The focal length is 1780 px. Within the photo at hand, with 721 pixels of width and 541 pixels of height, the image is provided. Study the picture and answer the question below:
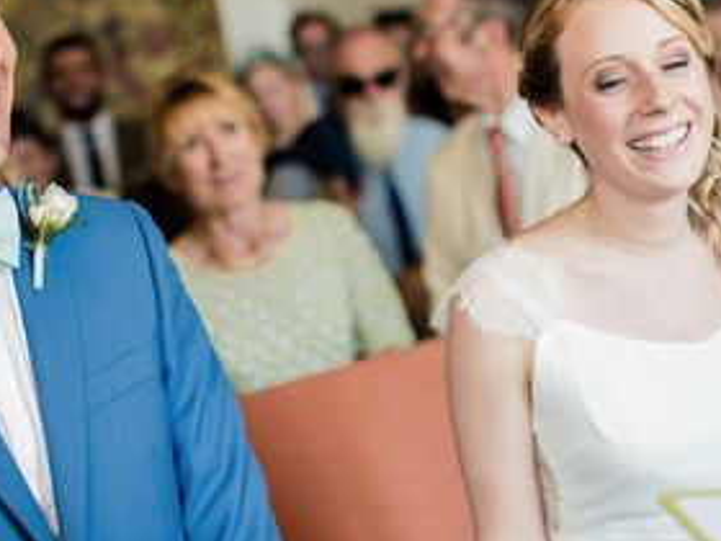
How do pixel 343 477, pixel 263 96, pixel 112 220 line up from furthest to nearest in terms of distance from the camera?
pixel 263 96 > pixel 343 477 > pixel 112 220

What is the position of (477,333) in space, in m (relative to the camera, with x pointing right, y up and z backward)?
(0.16, -0.09, -2.47)

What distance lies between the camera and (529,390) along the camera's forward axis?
8.19 ft

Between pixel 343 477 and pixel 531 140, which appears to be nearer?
pixel 343 477

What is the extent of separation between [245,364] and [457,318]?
6.58ft

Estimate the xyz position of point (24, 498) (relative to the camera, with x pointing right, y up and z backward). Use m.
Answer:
(-0.41, -0.28, -2.17)

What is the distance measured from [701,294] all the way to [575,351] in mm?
250

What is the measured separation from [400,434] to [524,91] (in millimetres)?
1000

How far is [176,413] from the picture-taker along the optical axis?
7.78 ft

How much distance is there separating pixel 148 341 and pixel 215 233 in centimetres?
233

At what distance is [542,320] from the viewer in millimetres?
2482

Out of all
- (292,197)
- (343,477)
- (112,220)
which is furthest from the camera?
(292,197)

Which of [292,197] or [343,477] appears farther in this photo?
[292,197]

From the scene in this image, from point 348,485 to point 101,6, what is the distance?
8.10 m

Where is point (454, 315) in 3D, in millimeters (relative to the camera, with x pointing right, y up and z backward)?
(132, -63, -2510)

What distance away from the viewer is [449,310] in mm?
2568

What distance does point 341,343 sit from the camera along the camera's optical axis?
14.7 feet

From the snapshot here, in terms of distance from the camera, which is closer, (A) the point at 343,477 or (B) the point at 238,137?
(A) the point at 343,477

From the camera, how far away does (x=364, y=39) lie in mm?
7069

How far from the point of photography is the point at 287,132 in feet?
27.4

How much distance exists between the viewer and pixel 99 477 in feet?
7.30

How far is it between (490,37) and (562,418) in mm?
2233

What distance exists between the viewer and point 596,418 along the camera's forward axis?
245 cm
